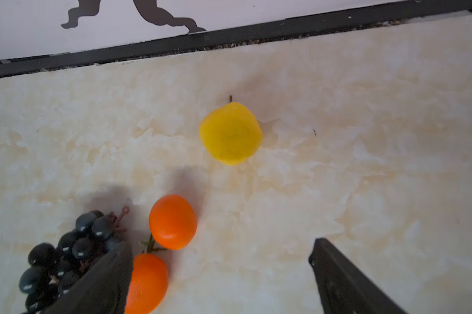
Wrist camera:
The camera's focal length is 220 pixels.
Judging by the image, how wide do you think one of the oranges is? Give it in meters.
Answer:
0.043 metres
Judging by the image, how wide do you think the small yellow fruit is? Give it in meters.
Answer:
0.050 metres
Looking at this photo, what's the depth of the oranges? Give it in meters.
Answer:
0.184 metres
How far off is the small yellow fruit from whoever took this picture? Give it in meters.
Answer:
0.179 metres
